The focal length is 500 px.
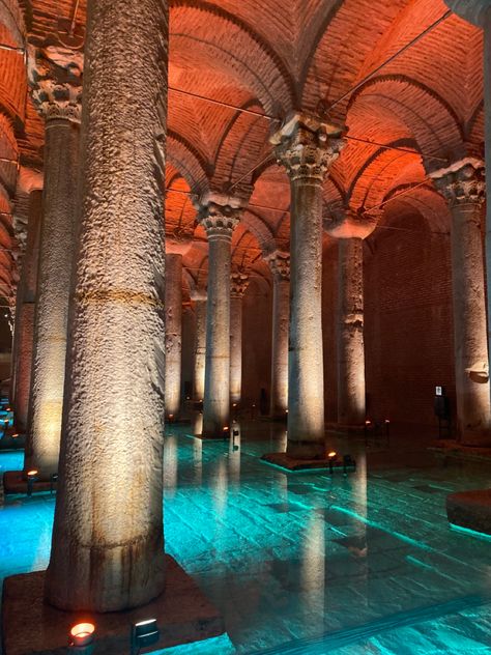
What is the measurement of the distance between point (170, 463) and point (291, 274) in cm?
380

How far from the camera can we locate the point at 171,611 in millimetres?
2545

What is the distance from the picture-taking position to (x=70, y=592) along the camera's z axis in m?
2.52

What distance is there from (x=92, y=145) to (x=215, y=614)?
264cm

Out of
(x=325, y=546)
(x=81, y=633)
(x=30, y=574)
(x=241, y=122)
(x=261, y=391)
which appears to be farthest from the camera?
(x=261, y=391)

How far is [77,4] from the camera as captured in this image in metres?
5.64

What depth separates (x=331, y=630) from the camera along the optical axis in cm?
279

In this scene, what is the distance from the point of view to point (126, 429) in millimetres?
2635

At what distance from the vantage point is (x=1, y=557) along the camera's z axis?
389 centimetres

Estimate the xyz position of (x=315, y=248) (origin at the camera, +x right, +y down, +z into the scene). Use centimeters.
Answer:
(114, -130, 811)

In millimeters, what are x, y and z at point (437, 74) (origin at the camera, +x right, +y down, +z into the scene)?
(3701, -4877, 9539)

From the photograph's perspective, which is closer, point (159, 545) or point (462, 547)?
point (159, 545)

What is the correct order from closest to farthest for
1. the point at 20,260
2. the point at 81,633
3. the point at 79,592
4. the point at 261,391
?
the point at 81,633
the point at 79,592
the point at 20,260
the point at 261,391

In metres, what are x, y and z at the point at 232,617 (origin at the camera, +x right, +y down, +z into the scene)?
(-0.08, 1.74, 2.98)

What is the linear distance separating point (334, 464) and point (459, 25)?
7.89 metres

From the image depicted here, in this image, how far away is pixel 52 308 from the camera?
604 centimetres

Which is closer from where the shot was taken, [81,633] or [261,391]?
[81,633]

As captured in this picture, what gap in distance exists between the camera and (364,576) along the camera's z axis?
11.7ft

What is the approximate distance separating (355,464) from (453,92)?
7450 millimetres

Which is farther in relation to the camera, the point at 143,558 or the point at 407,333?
the point at 407,333

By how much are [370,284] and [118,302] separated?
17.4 meters

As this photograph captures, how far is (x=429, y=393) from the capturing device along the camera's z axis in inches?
628

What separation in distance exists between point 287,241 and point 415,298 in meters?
4.78
